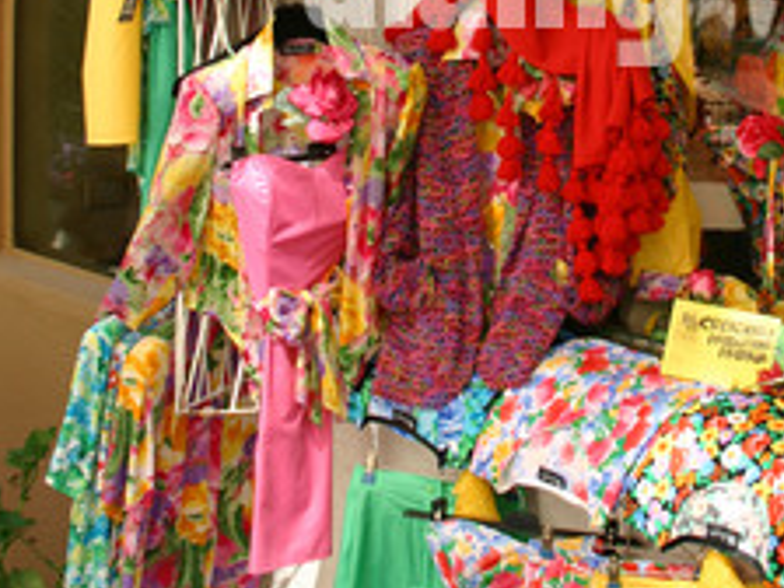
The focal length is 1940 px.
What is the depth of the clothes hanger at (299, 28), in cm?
367.8
